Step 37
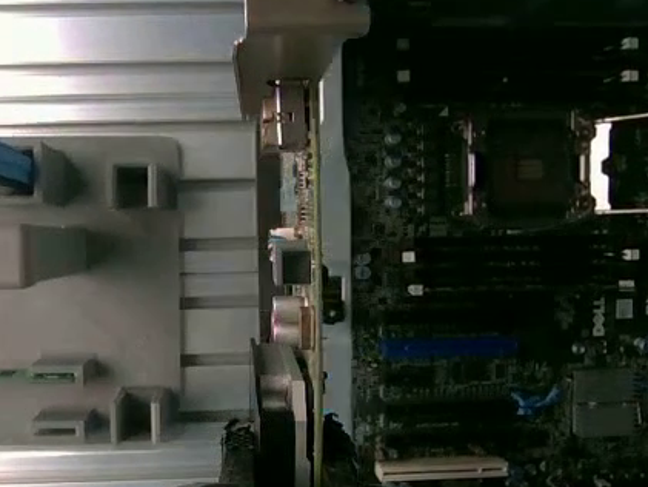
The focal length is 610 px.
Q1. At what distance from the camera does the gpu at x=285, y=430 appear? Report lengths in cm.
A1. 13.4cm

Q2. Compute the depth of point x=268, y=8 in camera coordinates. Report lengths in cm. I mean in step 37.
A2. 12.4cm

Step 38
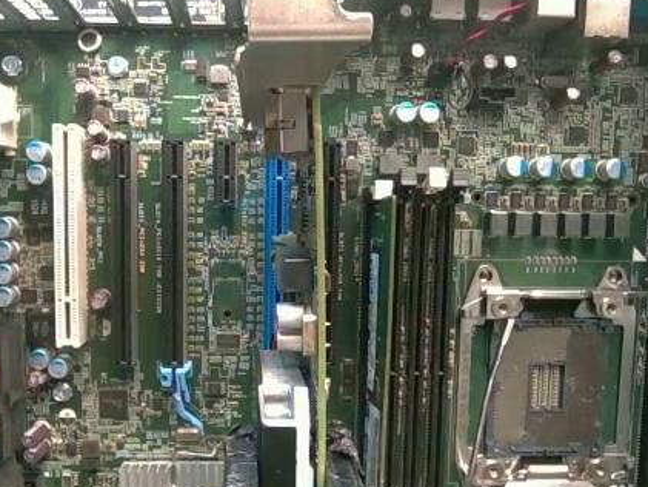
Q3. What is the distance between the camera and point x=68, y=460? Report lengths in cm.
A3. 23.9cm

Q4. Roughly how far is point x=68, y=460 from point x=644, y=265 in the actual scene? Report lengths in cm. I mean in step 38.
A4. 25.6cm

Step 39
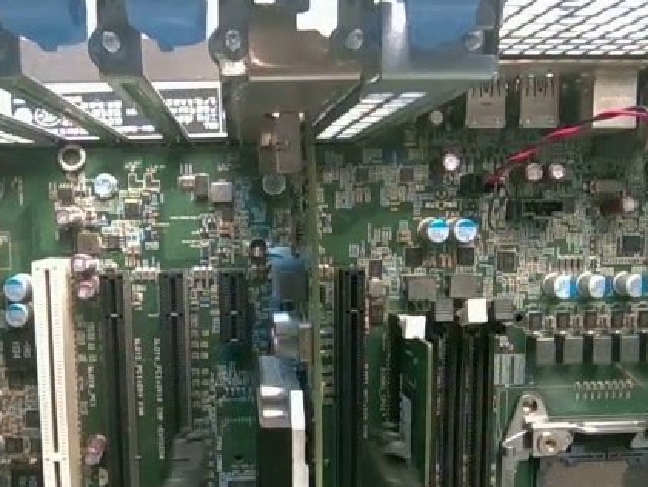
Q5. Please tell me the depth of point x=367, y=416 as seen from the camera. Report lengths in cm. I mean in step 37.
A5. 40.8cm

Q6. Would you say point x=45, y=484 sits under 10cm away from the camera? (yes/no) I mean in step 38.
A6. no

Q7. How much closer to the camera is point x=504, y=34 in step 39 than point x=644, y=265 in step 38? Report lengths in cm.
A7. 10.9cm

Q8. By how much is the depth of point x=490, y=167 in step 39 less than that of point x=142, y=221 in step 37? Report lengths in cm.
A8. 17.7cm

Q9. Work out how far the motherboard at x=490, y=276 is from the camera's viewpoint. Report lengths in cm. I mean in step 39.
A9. 22.4cm

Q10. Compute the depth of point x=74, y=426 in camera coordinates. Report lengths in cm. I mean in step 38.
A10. 23.9cm

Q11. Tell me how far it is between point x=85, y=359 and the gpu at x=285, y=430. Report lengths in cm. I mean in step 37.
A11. 29.4cm

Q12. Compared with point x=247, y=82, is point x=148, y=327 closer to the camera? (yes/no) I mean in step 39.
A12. no

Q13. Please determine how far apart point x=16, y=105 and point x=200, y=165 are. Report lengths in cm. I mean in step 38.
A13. 7.7cm

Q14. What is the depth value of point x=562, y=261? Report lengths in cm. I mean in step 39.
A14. 22.8cm

